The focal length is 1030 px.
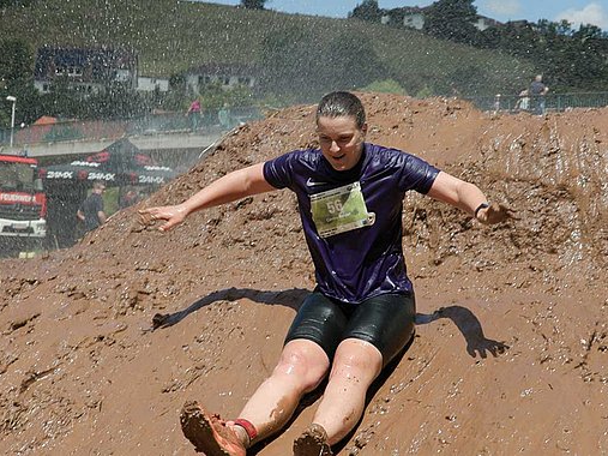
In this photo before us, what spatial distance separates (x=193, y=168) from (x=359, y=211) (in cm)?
263

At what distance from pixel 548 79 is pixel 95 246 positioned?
63.8 feet

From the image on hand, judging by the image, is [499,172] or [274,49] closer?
[499,172]

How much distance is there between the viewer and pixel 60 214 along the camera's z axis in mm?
21215

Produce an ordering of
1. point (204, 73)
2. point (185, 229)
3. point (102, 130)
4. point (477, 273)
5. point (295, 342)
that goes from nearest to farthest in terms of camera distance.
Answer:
point (295, 342) → point (477, 273) → point (185, 229) → point (102, 130) → point (204, 73)

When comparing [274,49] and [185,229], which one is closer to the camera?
[185,229]

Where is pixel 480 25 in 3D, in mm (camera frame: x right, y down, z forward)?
(4456, -5108, 25993)

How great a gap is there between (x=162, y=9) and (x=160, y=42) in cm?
114

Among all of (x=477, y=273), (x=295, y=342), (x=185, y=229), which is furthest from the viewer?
(x=185, y=229)

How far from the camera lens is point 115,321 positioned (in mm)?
5565

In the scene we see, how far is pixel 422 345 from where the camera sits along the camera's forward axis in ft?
14.9

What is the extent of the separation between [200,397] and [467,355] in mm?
1219

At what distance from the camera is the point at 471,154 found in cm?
555

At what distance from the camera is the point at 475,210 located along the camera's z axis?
14.0 ft

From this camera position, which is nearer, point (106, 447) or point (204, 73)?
point (106, 447)

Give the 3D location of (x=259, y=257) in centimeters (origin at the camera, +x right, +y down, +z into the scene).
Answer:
(-25, 16, 576)

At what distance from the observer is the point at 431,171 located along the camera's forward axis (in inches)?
178

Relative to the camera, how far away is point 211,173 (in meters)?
6.72

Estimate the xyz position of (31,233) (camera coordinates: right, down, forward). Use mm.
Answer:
(-5391, 107, 20552)

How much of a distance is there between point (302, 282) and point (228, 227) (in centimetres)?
96

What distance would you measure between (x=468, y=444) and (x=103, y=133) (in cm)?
2363

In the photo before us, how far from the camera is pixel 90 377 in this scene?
5.14 metres

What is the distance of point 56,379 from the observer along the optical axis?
5.22 meters
